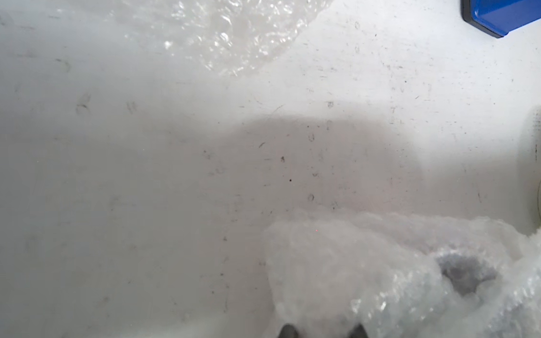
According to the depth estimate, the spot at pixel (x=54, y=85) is 11.5 centimeters from the camera.
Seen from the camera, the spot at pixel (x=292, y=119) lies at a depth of 15.6 centimeters.
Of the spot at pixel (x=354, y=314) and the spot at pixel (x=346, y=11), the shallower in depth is the spot at pixel (x=354, y=314).
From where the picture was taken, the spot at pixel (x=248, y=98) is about 14.6 centimeters away.
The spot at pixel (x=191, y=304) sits 13.6 centimeters from the camera.
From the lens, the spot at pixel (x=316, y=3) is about 16.4 centimeters away.
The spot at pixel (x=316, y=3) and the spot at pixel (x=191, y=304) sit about 14.4 centimeters from each other.
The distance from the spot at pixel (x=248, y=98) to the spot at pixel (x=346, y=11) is 8.0 centimeters.
